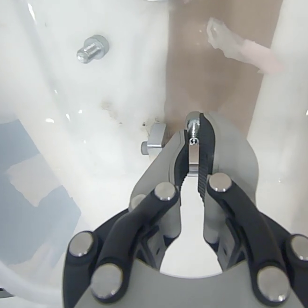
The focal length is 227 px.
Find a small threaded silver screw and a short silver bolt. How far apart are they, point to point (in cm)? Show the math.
Small threaded silver screw: pixel (192, 124), depth ≈ 12.4 cm
Short silver bolt: pixel (93, 48), depth ≈ 12.5 cm
Difference in the image plane ≈ 7.0 cm
Depth difference = 12.5 - 12.4 = 0.1 cm
Total distance = √(difference in the image plane² + depth difference²) = √(7.0² + 0.1²) = 7.0 cm
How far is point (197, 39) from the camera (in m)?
0.13
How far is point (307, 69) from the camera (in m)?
0.14
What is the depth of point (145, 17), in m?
0.12
